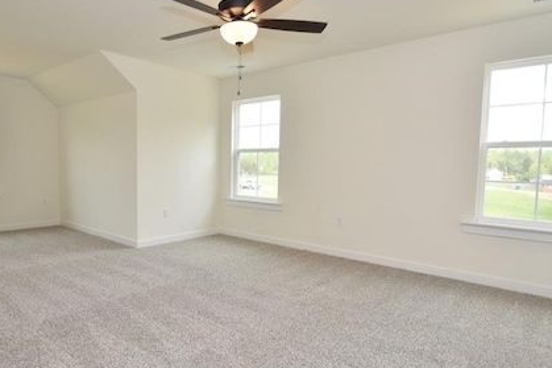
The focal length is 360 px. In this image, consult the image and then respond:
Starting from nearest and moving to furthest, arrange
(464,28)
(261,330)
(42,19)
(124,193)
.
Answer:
(261,330) < (42,19) < (464,28) < (124,193)

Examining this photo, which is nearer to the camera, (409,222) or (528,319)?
(528,319)

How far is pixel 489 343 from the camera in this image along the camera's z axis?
2676 mm

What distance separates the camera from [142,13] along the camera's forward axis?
3166 mm

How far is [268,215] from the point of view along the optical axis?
17.7 feet

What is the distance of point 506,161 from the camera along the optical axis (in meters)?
3.79

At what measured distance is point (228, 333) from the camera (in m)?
2.60

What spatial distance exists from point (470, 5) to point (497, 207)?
1.92m

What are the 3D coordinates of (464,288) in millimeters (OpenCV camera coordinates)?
(1799, 1008, 3764)

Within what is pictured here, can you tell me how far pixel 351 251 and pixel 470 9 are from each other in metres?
2.81

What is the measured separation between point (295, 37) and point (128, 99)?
2.47 m

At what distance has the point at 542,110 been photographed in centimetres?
363

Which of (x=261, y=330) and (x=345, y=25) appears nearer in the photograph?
(x=261, y=330)

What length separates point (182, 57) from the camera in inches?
179

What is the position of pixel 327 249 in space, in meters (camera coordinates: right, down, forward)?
(0.64, 0.86, 4.86)

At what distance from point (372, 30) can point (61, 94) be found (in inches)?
191

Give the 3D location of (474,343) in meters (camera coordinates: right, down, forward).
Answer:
(1.34, 1.09, 2.67)

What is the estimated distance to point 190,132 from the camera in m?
5.49

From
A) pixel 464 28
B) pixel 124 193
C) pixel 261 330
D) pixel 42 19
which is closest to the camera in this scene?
pixel 261 330

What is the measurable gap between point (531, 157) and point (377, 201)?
149 cm

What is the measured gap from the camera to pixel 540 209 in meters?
3.66

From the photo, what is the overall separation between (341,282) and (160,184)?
9.40ft

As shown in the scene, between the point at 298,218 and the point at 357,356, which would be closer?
the point at 357,356
